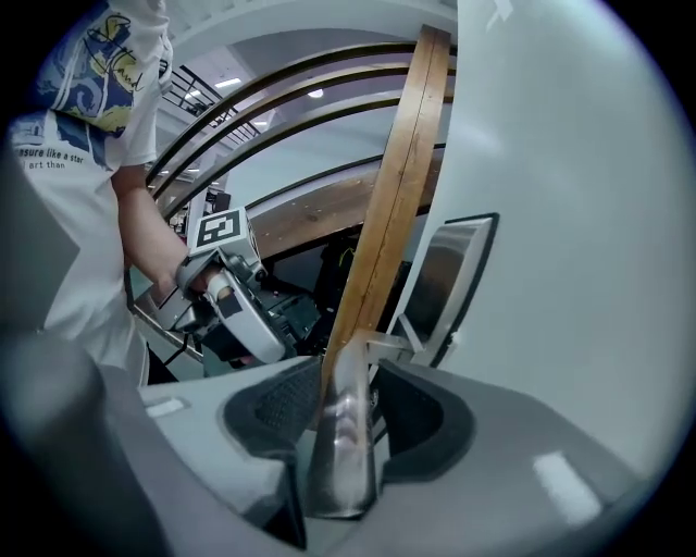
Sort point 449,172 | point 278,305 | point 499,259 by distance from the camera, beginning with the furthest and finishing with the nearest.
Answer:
1. point 278,305
2. point 449,172
3. point 499,259

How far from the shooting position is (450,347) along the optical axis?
10.7 cm

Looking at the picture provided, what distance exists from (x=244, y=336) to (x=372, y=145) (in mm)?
2213

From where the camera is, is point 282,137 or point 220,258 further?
point 282,137

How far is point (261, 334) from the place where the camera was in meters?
0.13

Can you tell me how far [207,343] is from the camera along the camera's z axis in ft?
0.46

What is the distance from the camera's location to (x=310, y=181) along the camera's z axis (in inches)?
68.97

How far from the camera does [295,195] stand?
1.79 metres

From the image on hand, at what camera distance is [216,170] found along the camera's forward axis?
19.48 inches

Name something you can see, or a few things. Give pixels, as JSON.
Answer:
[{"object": "shiny lever handle", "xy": [343, 447]}]

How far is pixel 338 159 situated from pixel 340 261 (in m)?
1.44

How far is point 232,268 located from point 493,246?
0.22 metres

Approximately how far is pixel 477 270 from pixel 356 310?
0.47 m

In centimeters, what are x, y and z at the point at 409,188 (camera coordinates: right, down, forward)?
(18.3, -26.5, 44.1)

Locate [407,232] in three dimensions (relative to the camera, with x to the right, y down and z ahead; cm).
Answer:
(17.8, -13.5, 47.1)

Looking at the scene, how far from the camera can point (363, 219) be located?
60.7cm

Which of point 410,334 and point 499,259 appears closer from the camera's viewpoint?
point 499,259

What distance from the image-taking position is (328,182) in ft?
5.72
